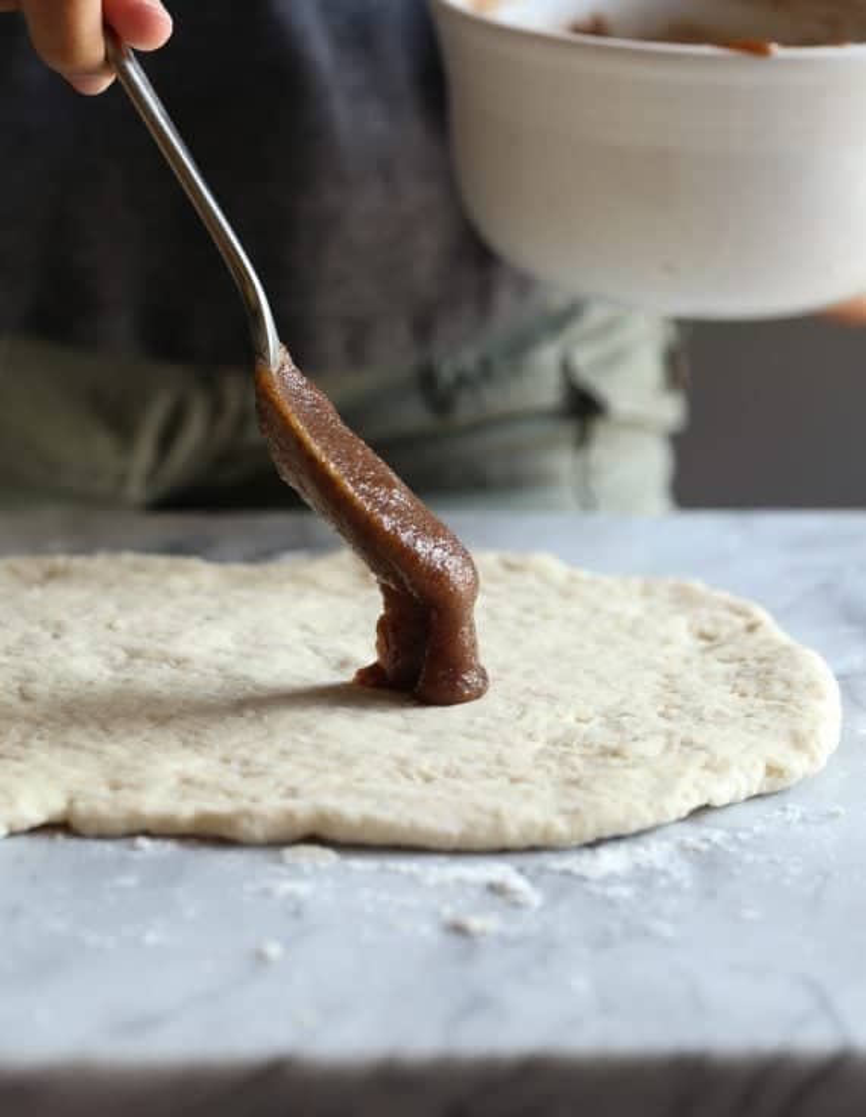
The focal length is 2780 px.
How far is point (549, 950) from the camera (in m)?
0.632
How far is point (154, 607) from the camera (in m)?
0.783
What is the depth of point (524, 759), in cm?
69.1
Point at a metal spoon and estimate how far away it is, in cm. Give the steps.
Position in the image: (199, 196)
Opposite edges: (108, 29), (278, 363)
Size in the image = sqrt((278 - 108)^2 + (363 - 29)^2) = 375 px
Physical size: about 9.5 cm
Depth = focal length * physical size / size in the image = 2780 * 9.5 / 375 = 70.4 cm
